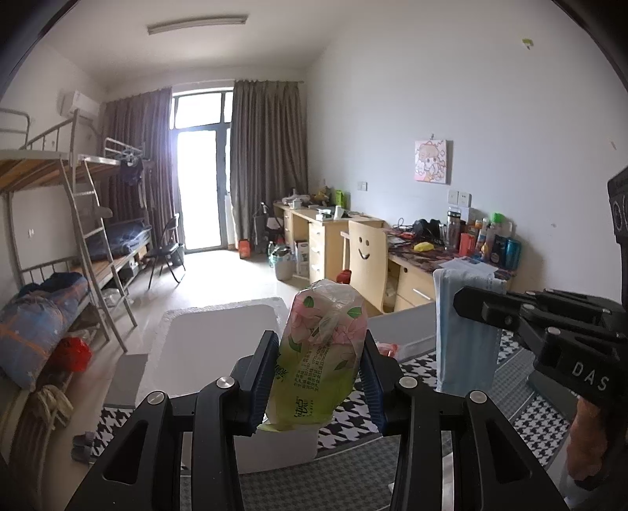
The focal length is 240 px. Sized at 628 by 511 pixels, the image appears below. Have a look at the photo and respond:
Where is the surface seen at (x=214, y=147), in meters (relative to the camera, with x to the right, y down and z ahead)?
(-1.554, -1.926, 3.096)

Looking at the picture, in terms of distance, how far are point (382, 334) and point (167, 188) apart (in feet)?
11.662

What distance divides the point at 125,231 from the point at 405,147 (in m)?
3.355

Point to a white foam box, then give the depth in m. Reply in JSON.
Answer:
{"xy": [220, 346], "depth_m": 0.310}

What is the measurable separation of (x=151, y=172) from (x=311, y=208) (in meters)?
2.373

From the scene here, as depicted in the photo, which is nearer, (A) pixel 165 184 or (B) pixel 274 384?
(B) pixel 274 384

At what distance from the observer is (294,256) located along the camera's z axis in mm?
2644

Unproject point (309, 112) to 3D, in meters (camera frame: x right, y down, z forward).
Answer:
(-0.099, -2.471, 3.118)

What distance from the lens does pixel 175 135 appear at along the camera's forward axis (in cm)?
275.1

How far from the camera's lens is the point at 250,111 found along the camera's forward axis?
292.9 cm

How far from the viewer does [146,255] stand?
2464 mm

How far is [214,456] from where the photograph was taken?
0.045m

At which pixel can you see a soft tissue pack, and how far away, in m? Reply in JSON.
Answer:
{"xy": [320, 350], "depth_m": 0.102}

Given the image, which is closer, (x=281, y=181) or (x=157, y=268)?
(x=157, y=268)

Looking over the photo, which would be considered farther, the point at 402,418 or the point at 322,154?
the point at 322,154

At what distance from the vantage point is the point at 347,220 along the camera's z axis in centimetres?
188.1

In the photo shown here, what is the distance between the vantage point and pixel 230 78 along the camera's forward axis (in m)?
2.598

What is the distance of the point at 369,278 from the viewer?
4.187ft

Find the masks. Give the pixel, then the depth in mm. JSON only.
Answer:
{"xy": [465, 334], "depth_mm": 127}

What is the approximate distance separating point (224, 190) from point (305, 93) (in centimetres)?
206.3

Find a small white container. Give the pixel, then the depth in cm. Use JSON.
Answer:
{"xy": [275, 448], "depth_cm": 20.9}
